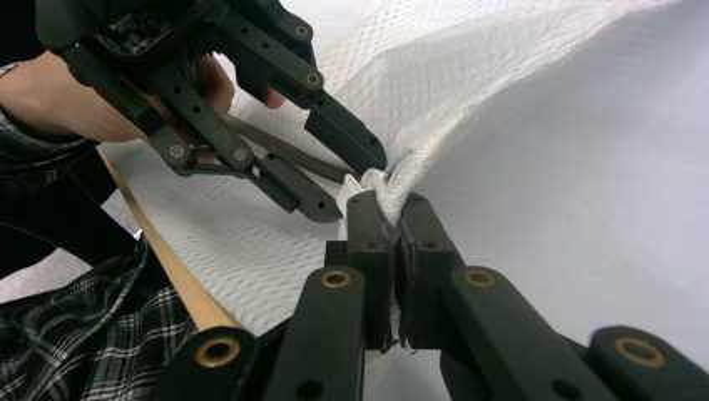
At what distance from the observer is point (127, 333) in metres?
0.282

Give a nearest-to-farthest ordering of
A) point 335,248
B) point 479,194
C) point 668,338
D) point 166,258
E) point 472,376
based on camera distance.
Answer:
point 472,376 < point 335,248 < point 668,338 < point 479,194 < point 166,258

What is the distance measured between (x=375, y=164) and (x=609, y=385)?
12.1 cm

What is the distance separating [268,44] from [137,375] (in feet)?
0.810

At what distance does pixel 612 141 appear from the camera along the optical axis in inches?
6.44

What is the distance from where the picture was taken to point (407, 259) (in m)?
0.082

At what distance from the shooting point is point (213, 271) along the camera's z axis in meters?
0.191

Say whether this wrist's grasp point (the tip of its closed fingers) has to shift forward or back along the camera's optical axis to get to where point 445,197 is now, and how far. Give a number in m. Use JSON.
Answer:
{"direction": "forward", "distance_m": 0.067}

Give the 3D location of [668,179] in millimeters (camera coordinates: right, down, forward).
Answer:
(129, -8, 148)

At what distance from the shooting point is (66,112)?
0.612ft

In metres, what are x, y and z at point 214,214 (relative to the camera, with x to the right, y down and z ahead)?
(-0.088, 0.009, 0.229)

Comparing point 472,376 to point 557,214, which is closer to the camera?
point 472,376

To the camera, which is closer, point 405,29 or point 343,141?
point 343,141

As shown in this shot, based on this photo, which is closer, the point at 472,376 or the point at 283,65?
the point at 472,376

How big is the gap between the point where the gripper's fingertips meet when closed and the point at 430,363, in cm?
7.1

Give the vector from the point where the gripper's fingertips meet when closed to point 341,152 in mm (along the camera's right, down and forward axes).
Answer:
(-14, -28, 54)

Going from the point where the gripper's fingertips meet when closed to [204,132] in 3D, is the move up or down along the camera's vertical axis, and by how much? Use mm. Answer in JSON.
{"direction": "up", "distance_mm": 32}

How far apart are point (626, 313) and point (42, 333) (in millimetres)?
362

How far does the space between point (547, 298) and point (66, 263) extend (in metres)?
1.472

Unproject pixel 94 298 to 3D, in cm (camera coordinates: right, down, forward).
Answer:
(-22.3, 8.5, 31.1)

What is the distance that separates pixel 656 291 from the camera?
0.431 ft

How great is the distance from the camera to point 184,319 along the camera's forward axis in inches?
10.69

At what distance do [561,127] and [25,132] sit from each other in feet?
0.959

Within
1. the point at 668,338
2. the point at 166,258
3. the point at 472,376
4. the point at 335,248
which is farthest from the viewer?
the point at 166,258

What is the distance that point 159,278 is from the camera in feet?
1.020

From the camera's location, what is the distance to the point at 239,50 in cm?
14.8
